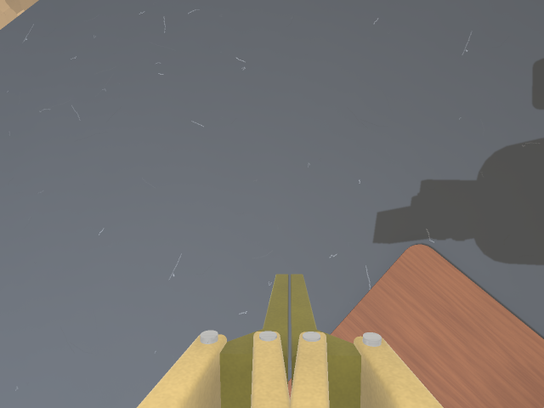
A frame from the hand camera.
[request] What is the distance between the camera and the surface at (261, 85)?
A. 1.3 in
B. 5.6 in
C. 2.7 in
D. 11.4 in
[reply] D
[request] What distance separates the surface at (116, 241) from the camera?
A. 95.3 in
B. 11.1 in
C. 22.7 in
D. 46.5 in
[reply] B
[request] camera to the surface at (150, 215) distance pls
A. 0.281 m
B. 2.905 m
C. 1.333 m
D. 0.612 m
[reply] A
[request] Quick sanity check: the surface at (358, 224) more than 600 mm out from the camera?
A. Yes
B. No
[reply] B
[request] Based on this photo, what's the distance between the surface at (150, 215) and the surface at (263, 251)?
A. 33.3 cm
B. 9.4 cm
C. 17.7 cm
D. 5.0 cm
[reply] B
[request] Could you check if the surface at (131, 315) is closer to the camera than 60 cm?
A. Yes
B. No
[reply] A
